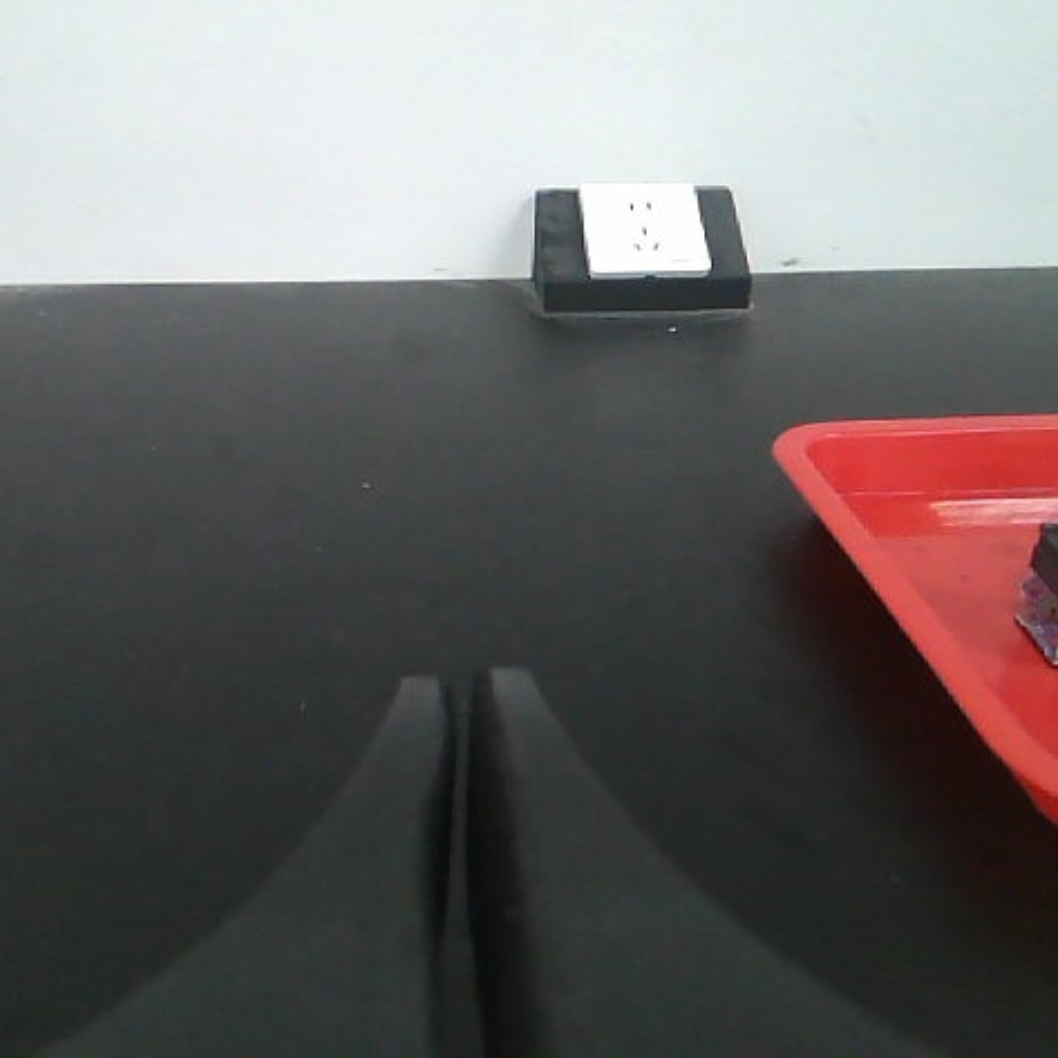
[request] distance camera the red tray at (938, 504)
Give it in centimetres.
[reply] 51.4 cm
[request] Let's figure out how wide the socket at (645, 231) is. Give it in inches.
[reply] 3.4 in
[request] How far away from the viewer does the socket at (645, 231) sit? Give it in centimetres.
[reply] 79.0 cm
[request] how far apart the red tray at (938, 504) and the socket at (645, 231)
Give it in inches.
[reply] 13.6 in
